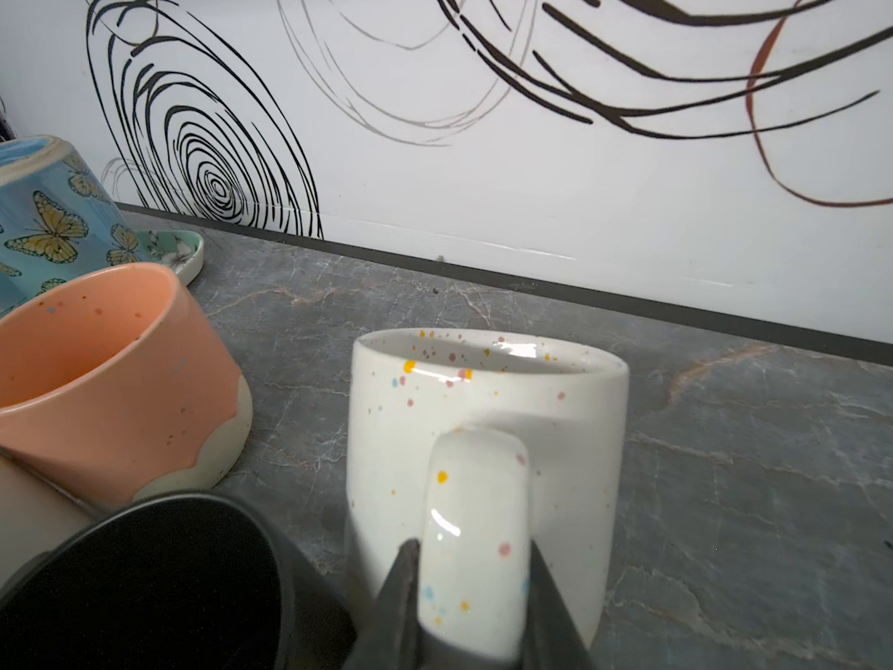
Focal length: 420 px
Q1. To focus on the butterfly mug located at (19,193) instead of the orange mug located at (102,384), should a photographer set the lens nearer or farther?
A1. Farther

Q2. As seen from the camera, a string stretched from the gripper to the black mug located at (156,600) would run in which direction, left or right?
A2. Left

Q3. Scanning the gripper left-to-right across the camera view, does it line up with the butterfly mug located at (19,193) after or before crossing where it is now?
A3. Before

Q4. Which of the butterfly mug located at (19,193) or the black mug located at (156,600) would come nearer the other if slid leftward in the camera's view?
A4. The black mug

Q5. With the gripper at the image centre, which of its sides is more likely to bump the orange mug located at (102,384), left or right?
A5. Left

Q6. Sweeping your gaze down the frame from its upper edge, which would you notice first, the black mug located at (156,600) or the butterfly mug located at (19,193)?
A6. The butterfly mug

